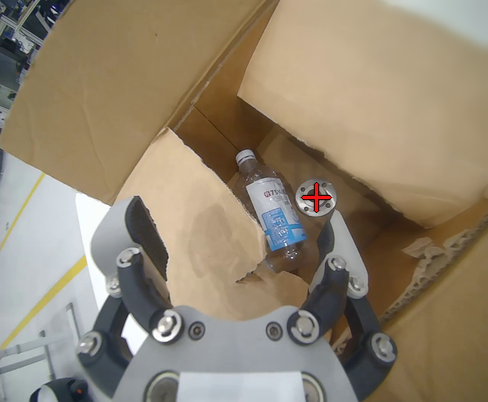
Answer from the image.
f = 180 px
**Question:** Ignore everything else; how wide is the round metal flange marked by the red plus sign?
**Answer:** 5.7 centimeters.

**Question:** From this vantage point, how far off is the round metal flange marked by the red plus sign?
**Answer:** 27.4 centimeters.

